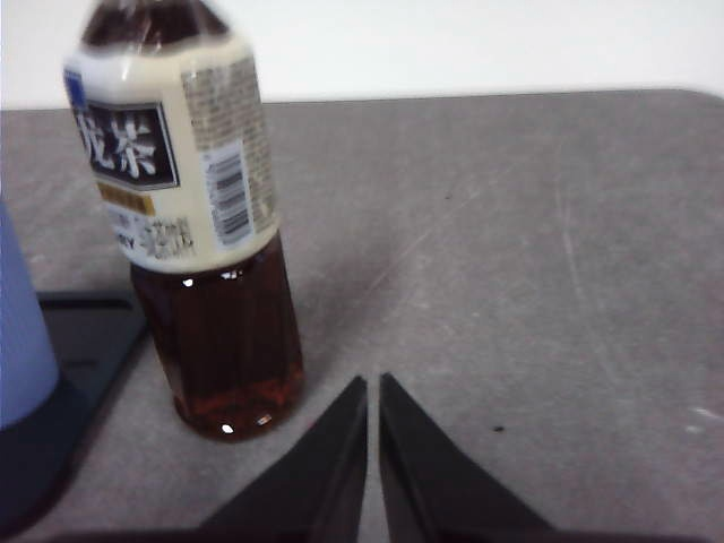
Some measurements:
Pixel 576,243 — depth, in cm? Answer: 37.9
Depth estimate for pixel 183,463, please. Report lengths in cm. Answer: 23.6
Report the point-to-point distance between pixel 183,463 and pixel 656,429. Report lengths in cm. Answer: 22.3
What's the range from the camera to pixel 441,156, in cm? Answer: 51.6
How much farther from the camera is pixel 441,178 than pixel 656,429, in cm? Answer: 23.1
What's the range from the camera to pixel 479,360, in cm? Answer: 28.5
